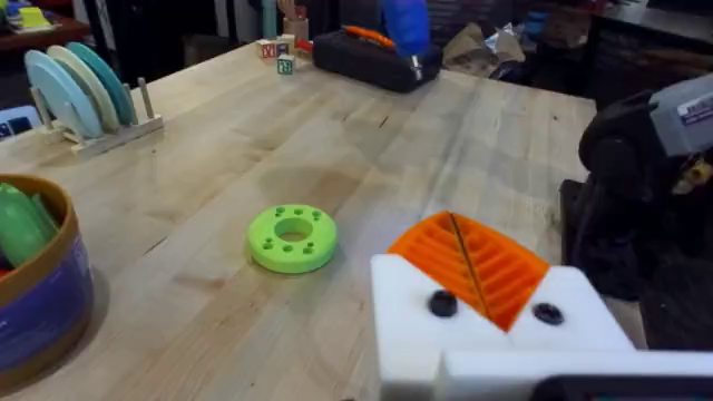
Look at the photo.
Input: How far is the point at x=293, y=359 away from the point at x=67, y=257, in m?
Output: 0.172 m
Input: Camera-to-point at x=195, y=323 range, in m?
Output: 0.331 m
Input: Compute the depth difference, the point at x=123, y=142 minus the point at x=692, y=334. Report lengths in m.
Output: -0.706 m
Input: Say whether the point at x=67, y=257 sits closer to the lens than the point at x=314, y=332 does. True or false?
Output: True
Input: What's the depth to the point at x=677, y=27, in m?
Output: 1.362 m
